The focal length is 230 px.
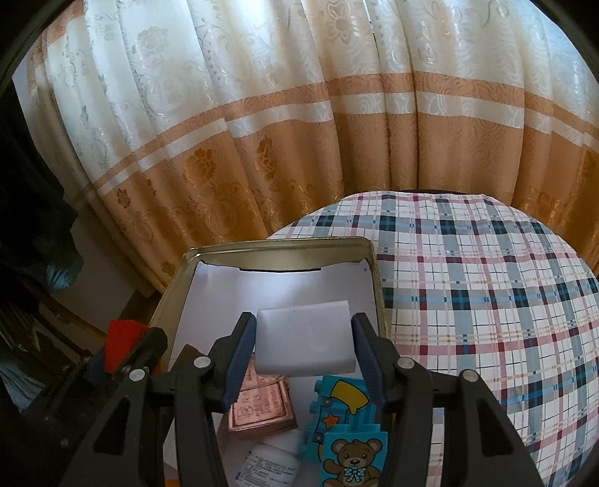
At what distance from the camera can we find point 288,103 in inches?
13.88

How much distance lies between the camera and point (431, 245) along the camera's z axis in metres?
0.240

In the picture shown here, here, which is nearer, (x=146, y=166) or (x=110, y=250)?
(x=146, y=166)

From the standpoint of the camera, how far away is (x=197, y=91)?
35.9 cm

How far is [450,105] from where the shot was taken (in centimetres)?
22.4

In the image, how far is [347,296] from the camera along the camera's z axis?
212 millimetres

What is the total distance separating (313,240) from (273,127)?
289 millimetres

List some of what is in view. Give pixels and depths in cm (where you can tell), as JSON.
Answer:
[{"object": "small white bottle", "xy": [271, 466]}, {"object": "star", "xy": [330, 421], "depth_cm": 11.5}, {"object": "white phone charger", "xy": [304, 343], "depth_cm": 10.6}, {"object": "checked cloth", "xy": [487, 285], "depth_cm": 18.5}, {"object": "copper-coloured embossed tin", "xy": [260, 408], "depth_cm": 12.1}]

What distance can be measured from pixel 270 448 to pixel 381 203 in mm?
303

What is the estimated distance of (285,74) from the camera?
30.6cm

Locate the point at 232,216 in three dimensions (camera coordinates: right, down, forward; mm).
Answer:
(-180, -108, 571)

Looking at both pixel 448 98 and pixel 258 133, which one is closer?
pixel 448 98

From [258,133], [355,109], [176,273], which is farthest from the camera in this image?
[258,133]

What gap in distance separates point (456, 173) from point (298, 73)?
294 millimetres

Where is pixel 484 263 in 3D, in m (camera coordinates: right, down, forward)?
(0.208, 0.006, 0.202)

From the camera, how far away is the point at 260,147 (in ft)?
1.193

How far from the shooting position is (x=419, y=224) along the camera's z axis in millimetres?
262

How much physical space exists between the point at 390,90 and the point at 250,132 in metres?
0.236
